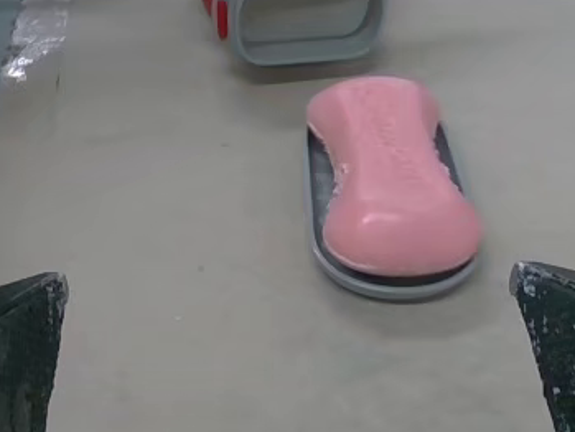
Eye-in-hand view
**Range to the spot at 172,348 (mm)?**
Approximately 183 millimetres.

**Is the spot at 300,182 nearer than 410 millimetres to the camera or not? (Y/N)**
Y.

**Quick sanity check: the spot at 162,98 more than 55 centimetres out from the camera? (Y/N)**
N.

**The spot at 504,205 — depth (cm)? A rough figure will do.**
Approximately 22 centimetres.

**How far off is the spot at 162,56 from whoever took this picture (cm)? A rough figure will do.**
Approximately 29 centimetres.

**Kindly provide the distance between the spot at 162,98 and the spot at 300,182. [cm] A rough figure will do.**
Approximately 8 centimetres.

